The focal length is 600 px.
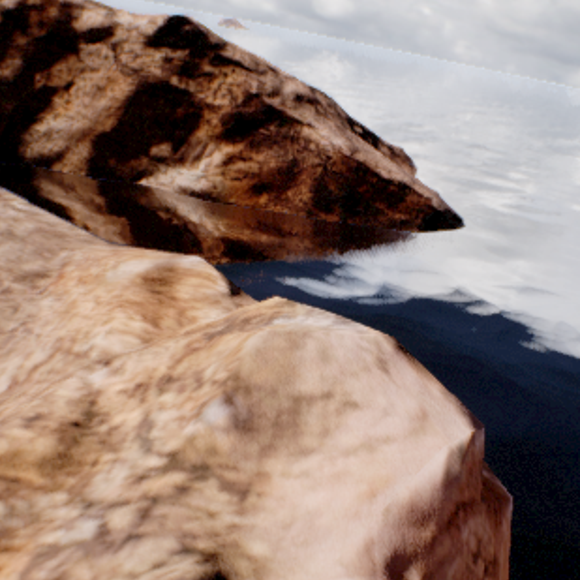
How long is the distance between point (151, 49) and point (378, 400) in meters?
37.6

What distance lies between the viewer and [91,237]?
36.3ft

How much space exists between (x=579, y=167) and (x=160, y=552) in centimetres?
8157

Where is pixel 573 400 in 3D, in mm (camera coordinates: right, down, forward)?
(10809, 4220, 21506)

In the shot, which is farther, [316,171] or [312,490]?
[316,171]

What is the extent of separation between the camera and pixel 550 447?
61.0 ft

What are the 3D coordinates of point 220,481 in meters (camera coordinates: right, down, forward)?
(-0.61, 1.74, 5.41)

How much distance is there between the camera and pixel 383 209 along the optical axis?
3831 cm

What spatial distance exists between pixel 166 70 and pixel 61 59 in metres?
6.39

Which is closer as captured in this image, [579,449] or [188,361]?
[188,361]

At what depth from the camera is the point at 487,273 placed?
1308 inches

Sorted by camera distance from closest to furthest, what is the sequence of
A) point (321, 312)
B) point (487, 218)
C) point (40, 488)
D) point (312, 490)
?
point (312, 490)
point (40, 488)
point (321, 312)
point (487, 218)

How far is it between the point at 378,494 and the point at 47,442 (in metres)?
3.33

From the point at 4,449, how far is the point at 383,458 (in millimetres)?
3636

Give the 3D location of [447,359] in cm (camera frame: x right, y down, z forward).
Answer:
(636, 281, 2331)

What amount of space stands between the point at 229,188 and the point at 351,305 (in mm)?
14575

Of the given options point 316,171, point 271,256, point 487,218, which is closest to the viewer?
point 271,256

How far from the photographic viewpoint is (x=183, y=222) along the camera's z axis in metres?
33.7

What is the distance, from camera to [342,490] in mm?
5269

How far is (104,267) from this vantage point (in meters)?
9.65

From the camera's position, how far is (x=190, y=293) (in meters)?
9.07

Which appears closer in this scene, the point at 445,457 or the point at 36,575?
the point at 36,575

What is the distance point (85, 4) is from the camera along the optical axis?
39.8 m
